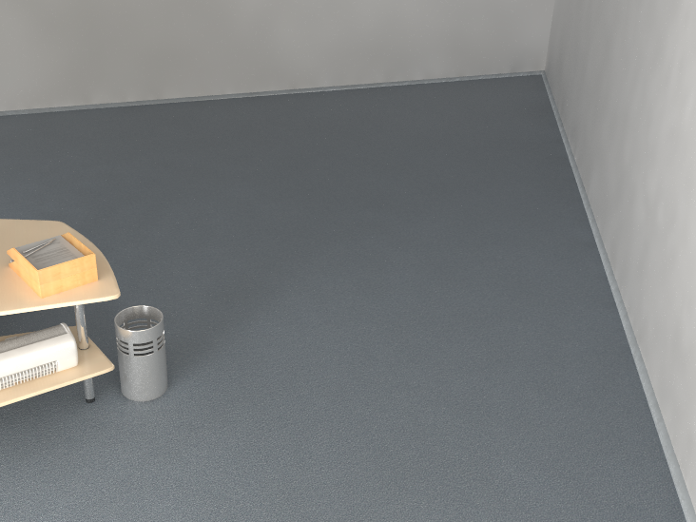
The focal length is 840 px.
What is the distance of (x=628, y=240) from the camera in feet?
15.0

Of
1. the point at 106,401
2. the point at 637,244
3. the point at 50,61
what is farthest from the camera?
the point at 50,61

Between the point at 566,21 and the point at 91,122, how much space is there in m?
4.21

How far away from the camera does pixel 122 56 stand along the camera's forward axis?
23.4ft

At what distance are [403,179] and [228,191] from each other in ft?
4.14

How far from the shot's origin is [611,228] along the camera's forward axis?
5008mm

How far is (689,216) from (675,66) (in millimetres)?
826

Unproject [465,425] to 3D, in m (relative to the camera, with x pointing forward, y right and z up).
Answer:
(3.65, 0.50, -0.70)

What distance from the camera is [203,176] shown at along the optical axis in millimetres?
5967

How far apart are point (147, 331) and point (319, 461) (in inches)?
35.3

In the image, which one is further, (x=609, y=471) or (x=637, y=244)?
(x=637, y=244)

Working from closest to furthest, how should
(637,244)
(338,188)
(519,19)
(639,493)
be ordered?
(639,493) < (637,244) < (338,188) < (519,19)

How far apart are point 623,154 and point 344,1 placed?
361 cm

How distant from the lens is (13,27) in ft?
22.0

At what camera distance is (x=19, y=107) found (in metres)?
7.02

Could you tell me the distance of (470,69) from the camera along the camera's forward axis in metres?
8.38

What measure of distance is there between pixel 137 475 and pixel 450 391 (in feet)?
4.70

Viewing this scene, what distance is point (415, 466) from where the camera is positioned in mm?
3412

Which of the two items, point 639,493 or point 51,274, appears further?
point 639,493

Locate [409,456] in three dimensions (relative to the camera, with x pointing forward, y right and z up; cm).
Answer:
(346, 25, -79)

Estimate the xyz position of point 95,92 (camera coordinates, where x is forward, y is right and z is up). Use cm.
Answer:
(719, -219, 146)

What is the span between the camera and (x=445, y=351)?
4.15 metres

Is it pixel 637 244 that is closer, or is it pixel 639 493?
pixel 639 493
